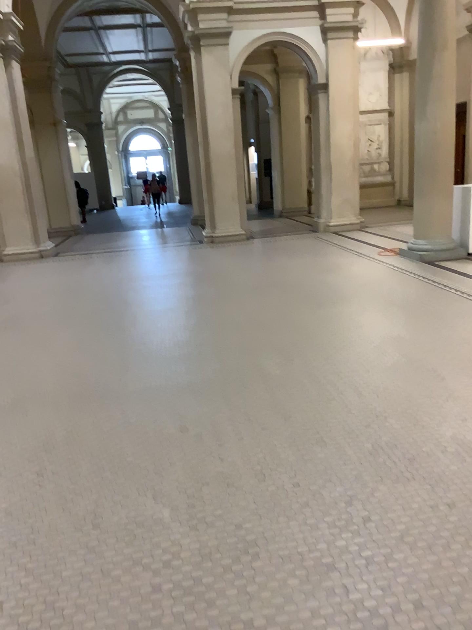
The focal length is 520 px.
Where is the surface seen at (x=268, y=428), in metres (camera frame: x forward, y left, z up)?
(3.09, -0.20, -0.71)

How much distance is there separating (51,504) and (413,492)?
1.71m

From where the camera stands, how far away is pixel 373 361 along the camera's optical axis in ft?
13.1

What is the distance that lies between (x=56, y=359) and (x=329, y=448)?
268cm

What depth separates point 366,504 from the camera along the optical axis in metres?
2.35

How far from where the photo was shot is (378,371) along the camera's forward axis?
381 centimetres

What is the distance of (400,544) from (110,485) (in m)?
1.40

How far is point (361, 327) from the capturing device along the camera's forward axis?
15.8 ft

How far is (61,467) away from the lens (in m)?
2.82

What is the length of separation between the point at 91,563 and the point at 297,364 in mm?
2289

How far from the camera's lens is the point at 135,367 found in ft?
13.8

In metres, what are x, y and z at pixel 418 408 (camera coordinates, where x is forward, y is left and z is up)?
(3.20, -1.12, -0.61)

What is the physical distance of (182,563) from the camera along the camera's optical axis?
2072 mm

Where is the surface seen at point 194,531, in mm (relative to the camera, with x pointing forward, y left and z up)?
(2252, 176, -962)

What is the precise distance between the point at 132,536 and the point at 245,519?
49 cm

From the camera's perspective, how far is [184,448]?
2.93 meters

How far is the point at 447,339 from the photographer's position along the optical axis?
4363 millimetres

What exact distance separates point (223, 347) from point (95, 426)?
152 cm
